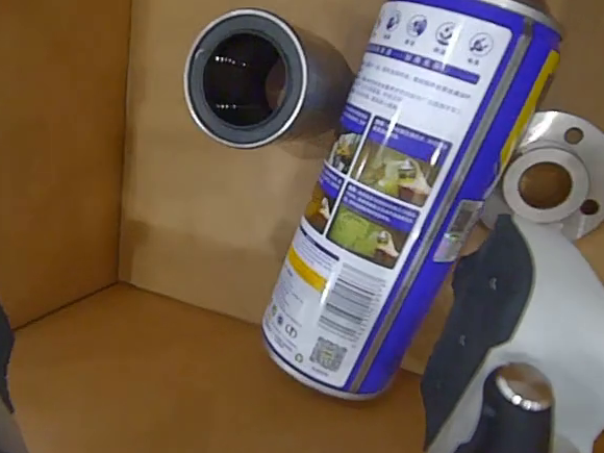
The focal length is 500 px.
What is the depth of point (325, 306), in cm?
19.7
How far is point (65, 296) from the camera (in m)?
0.28
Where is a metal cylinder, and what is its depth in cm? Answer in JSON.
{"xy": [262, 81], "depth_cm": 22.7}
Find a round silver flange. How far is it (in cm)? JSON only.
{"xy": [558, 146], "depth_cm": 19.8}
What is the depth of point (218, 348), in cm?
26.0
